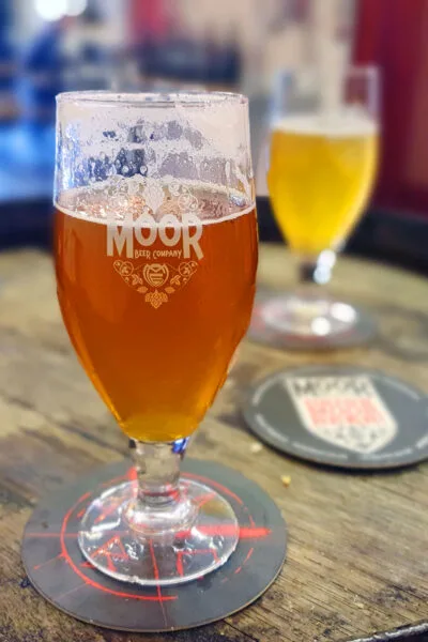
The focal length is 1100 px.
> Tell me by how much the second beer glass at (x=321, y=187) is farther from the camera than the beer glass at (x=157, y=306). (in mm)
roughly 249 millimetres
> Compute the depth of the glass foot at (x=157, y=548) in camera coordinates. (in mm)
roughly 414 millimetres
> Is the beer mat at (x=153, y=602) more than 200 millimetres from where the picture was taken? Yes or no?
yes
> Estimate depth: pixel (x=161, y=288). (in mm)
roughly 385 millimetres
